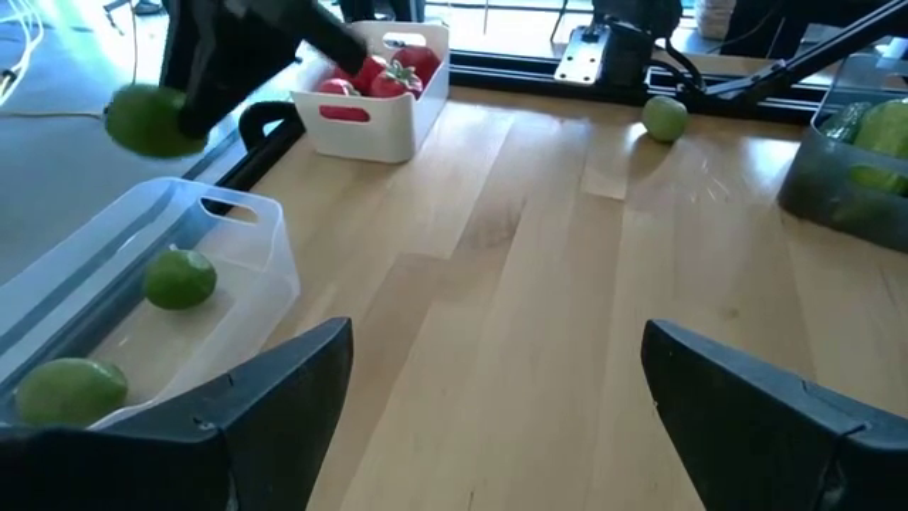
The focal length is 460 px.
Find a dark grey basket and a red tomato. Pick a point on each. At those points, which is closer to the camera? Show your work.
Dark grey basket: at (820, 196), depth ≈ 41.1 cm
Red tomato: at (417, 57), depth ≈ 56.3 cm
Depths: 41.1 < 56.3
Answer: dark grey basket
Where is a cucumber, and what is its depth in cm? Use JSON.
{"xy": [840, 121], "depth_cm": 46.0}
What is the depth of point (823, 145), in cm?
38.7
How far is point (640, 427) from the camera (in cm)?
30.3
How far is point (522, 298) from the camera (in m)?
0.38
